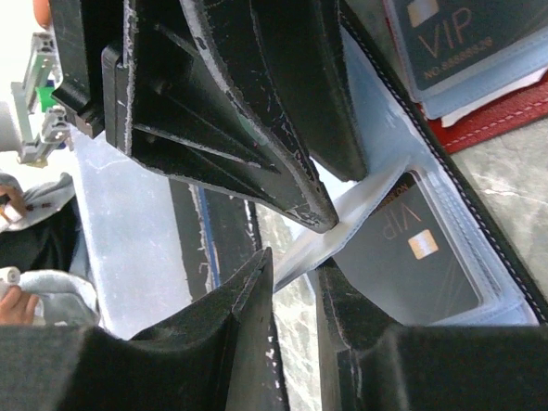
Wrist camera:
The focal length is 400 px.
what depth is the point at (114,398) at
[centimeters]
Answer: About 3.8 centimeters.
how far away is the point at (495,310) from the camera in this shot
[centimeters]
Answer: Approximately 13.1 centimeters.
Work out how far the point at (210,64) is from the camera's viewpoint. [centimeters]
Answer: The camera is 9.8 centimeters from the point at (210,64).
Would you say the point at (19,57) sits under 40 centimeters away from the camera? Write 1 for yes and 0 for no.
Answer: 0
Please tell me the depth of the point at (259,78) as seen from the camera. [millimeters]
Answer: The camera is 109 millimeters from the point at (259,78).
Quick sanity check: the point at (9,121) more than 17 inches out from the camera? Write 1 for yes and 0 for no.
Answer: 1
